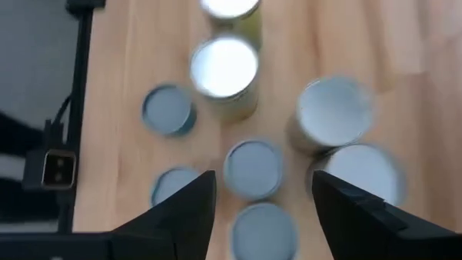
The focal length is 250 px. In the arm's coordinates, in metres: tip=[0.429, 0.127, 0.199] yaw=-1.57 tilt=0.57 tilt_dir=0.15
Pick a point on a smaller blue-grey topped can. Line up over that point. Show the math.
Smaller blue-grey topped can: pixel (253, 168)
Spot straight below the gripper: (269, 185)
Offset right in the image ≈ -0.017 m
Offset up in the image ≈ 0.018 m
Image right, in the arm's axes = (cos(yaw), sin(yaw)) = (cos(-1.57), sin(-1.57)) = (0.001, -1.000)
Image up, in the arm's axes = (-sin(yaw), cos(yaw)) = (1.000, 0.001)
Move = offset right × image right + offset up × image up = -0.017 × (0.001, -1.000) + 0.018 × (1.000, 0.001) = (0.018, 0.017) m
New position = tip + move = (0.429, 0.127) + (0.018, 0.017) = (0.447, 0.144) m
Distance to move = √(0.018² + 0.017²) = 0.025 m
Lined up before moving (within 0.02 m)? 0.025 ≥ 0.02, so no
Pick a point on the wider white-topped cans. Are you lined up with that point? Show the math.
Wider white-topped cans: pixel (224, 67)
Spot straight below the gripper: (269, 185)
Offset right in the image ≈ -0.041 m
Offset up in the image ≈ 0.111 m
Image right, in the arm's axes = (cos(yaw), sin(yaw)) = (cos(-1.57), sin(-1.57)) = (0.001, -1.000)
Image up, in the arm's axes = (-sin(yaw), cos(yaw)) = (1.000, 0.001)
Move = offset right × image right + offset up × image up = -0.041 × (0.001, -1.000) + 0.111 × (1.000, 0.001) = (0.111, 0.041) m
New position = tip + move = (0.429, 0.127) + (0.111, 0.041) = (0.540, 0.168) m
Distance to move = √(0.111² + 0.041²) = 0.118 m
Lined up (within 0.02 m)? 0.118 ≥ 0.02, so no
